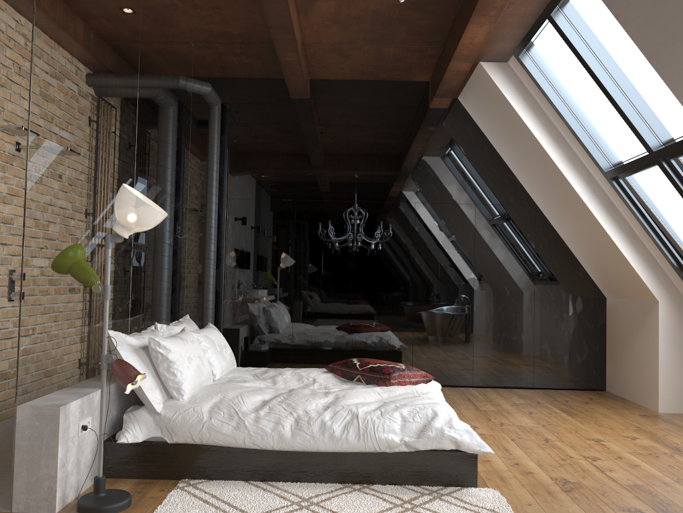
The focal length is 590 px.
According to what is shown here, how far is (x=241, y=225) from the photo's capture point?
258 inches

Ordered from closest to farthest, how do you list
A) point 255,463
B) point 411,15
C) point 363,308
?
point 255,463
point 411,15
point 363,308

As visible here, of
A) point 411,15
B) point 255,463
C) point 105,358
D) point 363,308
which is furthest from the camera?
point 363,308

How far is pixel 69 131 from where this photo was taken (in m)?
3.26

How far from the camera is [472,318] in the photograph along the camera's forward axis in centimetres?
648

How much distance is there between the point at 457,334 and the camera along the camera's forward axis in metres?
6.48

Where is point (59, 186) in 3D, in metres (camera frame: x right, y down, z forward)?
(-1.51, -0.37, 3.16)

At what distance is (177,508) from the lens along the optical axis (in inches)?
112

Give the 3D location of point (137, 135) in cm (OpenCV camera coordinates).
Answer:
(-148, -88, 430)

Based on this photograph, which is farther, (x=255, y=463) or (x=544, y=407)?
(x=544, y=407)

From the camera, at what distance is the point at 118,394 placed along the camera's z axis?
351 cm

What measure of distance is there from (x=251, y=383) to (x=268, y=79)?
151 inches

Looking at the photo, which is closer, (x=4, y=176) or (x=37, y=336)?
(x=37, y=336)

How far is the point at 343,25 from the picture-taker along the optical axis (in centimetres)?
520

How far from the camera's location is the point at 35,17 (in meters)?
2.88

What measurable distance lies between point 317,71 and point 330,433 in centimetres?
431

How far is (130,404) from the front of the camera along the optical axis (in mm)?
3707

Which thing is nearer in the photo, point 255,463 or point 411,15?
point 255,463

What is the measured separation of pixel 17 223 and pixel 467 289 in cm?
438

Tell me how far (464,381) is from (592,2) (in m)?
3.95

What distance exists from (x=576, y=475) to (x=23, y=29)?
511cm

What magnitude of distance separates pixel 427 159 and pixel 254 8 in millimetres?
2542

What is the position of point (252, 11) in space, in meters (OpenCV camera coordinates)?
(-0.75, -2.06, 4.97)
